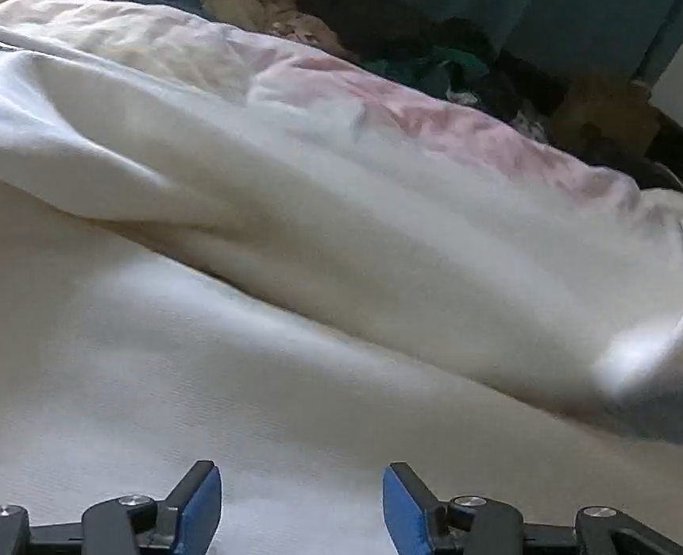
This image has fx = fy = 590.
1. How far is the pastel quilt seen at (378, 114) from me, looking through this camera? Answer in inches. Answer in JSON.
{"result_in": 20.5}
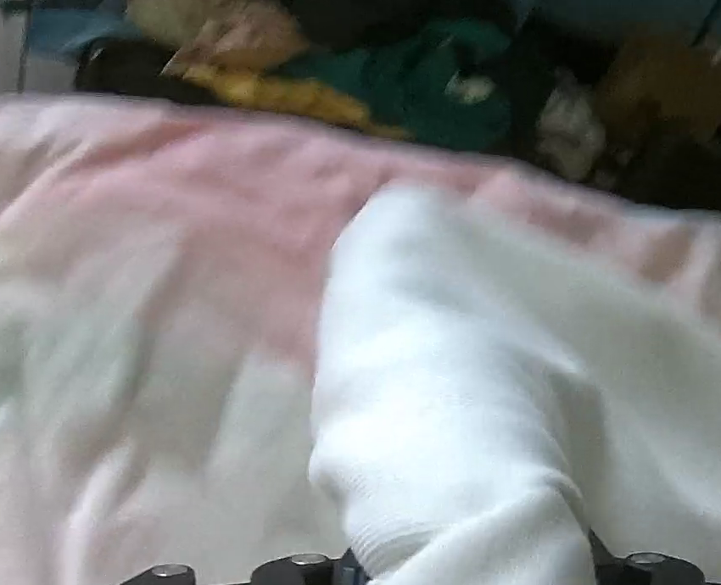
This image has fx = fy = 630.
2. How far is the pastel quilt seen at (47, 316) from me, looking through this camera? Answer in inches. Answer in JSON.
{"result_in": 9.4}
